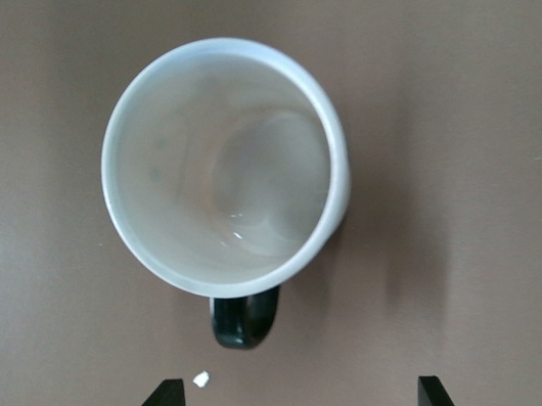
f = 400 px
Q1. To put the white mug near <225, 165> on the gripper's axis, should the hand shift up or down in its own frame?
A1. In the gripper's frame, the vertical direction toward the white mug near <225, 165> is up.

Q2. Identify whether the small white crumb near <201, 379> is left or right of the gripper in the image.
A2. For the small white crumb near <201, 379>, it's left.

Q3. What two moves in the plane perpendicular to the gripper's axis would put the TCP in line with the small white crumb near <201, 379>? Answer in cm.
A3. Move the gripper 6.7 cm left and 3.6 cm down.

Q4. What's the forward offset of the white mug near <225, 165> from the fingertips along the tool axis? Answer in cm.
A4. About 8.1 cm, forward only.

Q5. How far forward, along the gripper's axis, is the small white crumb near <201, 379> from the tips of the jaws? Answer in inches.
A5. The small white crumb near <201, 379>: 3.0 in.

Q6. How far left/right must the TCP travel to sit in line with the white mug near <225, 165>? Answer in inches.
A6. Best guess: 1.9 in left.

